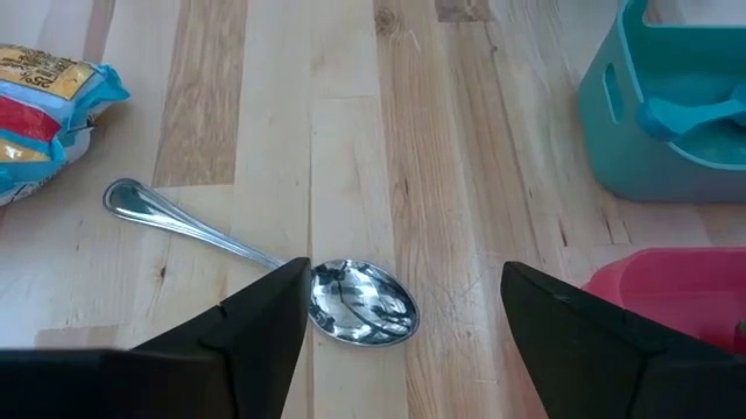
side-to-side offset of the silver spoon near (354, 299) from fingertips
Answer:
Probably 1.9 centimeters left.
Does the hand have to go higher or lower in its camera image to point at the silver spoon near (354, 299)?
Answer:
The gripper should go down.
What's the approach distance from the fingertips to the silver spoon near (354, 299)?
Answer:
5.5 centimeters in the pointing direction.
